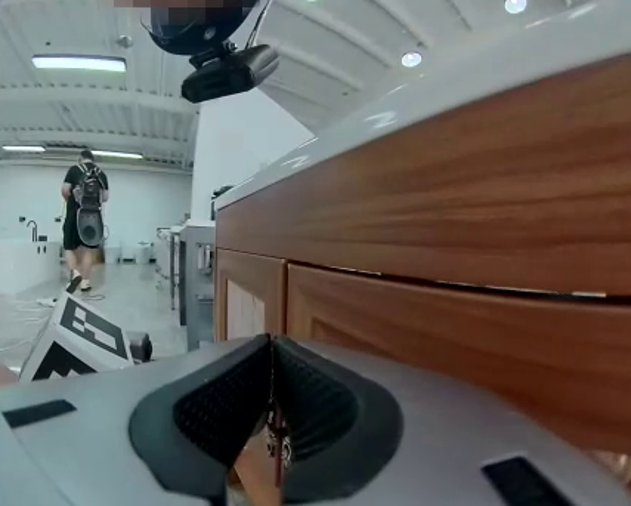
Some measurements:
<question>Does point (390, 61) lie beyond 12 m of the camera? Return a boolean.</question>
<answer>False</answer>
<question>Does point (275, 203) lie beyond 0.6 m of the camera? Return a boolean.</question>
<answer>False</answer>
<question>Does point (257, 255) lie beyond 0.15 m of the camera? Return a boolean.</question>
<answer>True</answer>
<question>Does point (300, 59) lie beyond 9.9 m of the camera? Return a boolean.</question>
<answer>False</answer>
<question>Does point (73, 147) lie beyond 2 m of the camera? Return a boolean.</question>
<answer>True</answer>
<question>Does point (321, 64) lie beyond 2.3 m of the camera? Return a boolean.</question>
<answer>True</answer>
